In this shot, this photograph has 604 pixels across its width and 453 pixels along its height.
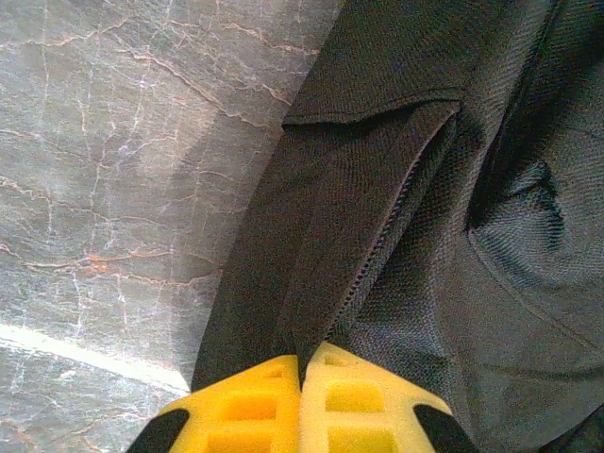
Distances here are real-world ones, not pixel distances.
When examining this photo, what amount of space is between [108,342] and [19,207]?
0.076 m

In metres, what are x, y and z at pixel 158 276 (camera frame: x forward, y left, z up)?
(0.192, 0.072, -0.025)

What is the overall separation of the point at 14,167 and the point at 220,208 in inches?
3.61

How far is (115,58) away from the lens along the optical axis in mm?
166

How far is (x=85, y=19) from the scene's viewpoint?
159 mm

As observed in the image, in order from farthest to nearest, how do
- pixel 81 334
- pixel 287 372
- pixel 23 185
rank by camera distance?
pixel 81 334
pixel 23 185
pixel 287 372

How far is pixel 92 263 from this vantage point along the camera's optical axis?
177 mm

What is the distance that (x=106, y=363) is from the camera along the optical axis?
0.188 meters

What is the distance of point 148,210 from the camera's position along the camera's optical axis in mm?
184

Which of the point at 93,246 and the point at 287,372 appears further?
the point at 93,246

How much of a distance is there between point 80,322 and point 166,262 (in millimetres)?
48

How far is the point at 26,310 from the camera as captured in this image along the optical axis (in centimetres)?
16.8

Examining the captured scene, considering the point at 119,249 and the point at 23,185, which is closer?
the point at 23,185

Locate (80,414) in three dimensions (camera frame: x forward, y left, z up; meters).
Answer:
(0.186, 0.110, -0.095)

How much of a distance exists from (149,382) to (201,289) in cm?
5.7

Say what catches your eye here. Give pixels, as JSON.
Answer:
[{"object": "fabric", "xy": [274, 245]}]

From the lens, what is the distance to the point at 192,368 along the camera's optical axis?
0.209 metres

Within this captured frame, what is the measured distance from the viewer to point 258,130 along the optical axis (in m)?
0.202
